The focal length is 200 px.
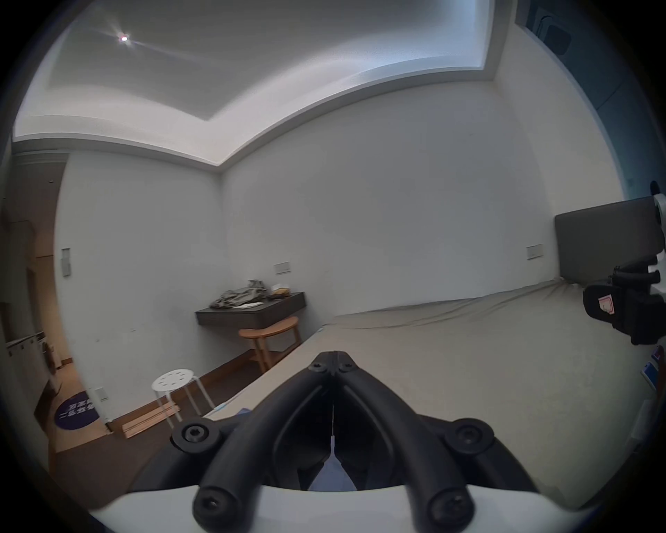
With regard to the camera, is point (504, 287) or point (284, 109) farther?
point (284, 109)

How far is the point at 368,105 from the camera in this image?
135.1 centimetres

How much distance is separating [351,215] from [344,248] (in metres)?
0.272

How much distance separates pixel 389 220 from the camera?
4.681 ft

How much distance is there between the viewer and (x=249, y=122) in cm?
167.3

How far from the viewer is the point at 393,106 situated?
127.3 centimetres

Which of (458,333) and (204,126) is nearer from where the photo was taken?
(458,333)

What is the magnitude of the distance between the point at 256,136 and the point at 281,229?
1051 mm

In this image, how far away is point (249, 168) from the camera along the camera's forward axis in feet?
6.193

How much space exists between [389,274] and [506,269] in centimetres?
94.4

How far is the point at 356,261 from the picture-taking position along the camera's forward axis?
61.57 inches

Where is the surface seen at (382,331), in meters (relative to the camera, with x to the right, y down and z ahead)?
(0.294, 0.386, 1.125)

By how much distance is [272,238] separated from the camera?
72.74 inches

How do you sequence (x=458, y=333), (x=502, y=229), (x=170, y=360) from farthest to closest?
1. (x=170, y=360)
2. (x=502, y=229)
3. (x=458, y=333)

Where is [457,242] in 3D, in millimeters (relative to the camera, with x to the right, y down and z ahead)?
(904, -184, 1249)

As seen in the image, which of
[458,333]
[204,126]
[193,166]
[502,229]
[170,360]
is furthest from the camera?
[193,166]

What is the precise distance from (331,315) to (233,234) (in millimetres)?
1424

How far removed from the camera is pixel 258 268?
1.951m

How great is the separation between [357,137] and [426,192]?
74.3 centimetres

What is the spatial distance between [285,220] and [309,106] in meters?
1.126

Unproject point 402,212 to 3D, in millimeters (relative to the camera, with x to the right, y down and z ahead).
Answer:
(518, -412, 1382)

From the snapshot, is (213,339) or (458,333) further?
(213,339)

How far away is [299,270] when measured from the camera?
177.0 cm
